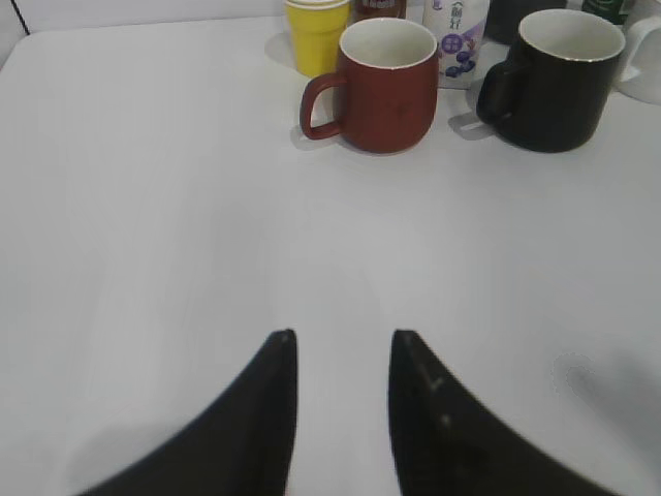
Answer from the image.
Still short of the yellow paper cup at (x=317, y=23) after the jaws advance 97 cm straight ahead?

no

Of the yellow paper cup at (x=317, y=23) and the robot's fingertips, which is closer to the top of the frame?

The yellow paper cup at (x=317, y=23) is nearer the top of the frame than the robot's fingertips.

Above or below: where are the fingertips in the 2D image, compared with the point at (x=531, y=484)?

In the 2D image, the fingertips are above the point at (x=531, y=484).

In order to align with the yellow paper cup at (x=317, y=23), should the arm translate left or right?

Left, judging by the image.

